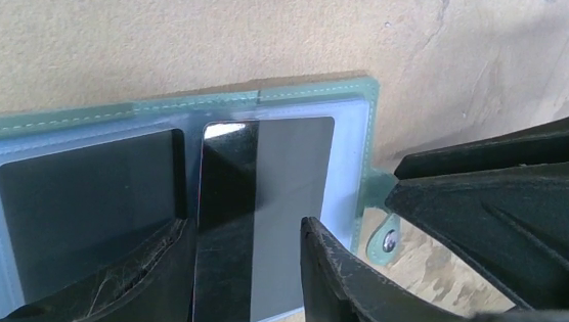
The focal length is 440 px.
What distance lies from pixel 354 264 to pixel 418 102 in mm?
129

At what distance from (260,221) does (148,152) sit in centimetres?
5.2

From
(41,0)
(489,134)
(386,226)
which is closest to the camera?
(41,0)

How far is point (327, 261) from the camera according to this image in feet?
0.333

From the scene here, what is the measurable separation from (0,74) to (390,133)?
6.11 inches

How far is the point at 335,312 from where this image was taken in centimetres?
7.7

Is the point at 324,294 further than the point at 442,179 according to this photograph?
No

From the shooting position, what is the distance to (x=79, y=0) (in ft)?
0.380

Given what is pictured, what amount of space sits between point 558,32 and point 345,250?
0.753 ft

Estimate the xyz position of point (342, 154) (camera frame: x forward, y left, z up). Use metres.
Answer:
(0.184, -0.024, 0.003)

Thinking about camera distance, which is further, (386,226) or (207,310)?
(386,226)

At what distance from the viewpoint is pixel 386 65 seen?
0.189m

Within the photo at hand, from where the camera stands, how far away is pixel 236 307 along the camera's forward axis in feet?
0.570

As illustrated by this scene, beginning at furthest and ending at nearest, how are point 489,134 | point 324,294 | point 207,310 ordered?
1. point 489,134
2. point 207,310
3. point 324,294

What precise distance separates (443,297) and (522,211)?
152 mm

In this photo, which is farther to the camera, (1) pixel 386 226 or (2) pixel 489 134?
(2) pixel 489 134

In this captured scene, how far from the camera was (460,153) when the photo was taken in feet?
0.607

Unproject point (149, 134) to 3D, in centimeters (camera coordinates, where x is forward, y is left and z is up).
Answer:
(13.6, 4.2, 0.8)

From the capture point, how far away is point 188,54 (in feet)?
0.454

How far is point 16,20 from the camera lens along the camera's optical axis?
10.9cm

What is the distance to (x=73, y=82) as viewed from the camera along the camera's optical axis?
12.2 cm

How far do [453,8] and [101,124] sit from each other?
16.1 centimetres

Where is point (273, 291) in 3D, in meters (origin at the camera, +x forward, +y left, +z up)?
(0.183, 0.005, -0.054)
